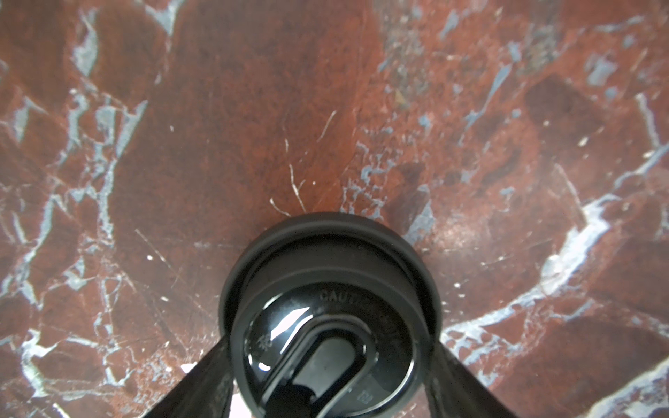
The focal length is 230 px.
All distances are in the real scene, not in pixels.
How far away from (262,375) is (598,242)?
0.14m

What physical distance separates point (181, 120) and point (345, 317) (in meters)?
0.08

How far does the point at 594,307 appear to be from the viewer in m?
0.10

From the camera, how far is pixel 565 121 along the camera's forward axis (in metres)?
0.08

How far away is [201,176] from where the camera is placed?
8.6 cm

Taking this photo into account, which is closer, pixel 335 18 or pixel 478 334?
pixel 335 18

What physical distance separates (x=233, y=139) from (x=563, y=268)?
13.5 cm

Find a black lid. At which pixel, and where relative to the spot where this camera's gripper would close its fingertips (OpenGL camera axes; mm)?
[326,260], offset (-1, 36, 19)

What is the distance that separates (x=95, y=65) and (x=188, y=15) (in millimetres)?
35

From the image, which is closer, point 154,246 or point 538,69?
point 538,69

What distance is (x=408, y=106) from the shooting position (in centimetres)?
7.8

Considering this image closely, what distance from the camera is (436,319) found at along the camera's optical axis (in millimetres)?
94

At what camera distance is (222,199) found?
0.09 m

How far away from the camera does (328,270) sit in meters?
0.07

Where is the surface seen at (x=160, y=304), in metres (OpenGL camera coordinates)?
(-0.073, -0.038, -0.102)

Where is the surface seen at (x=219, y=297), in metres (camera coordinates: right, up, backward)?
(-0.043, -0.033, -0.095)

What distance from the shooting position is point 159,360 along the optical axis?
11.2 centimetres

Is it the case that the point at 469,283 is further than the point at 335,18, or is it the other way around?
the point at 469,283
